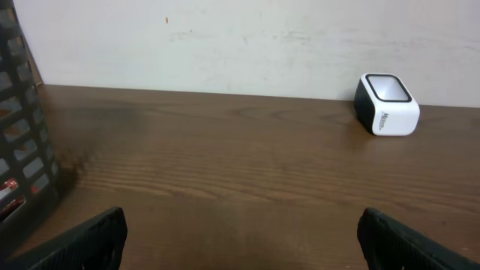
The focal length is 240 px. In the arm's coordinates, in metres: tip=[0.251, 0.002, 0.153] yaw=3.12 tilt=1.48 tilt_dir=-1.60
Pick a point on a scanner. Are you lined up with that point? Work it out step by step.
Scanner: at (387, 104)
Going straight down, the gripper lands: below the picture
Offset right in the picture ≈ 0.271 m
Offset up in the picture ≈ 0.344 m
Picture right, in the arm's axes = (cos(yaw), sin(yaw)) = (cos(3.12), sin(3.12)) = (-1.000, 0.022)
Picture up, in the arm's axes = (-sin(yaw), cos(yaw)) = (-0.022, -1.000)
Move = offset right × picture right + offset up × picture up = 0.271 × (-1.000, 0.022) + 0.344 × (-0.022, -1.000) = (-0.279, -0.338) m
New position = tip + move = (0.251, 0.002) + (-0.279, -0.338) = (-0.028, -0.336) m
Length of the move = √((-0.279)² + (-0.338)²) = 0.438 m
Lined up (within 0.02 m)? 0.438 ≥ 0.02, so no
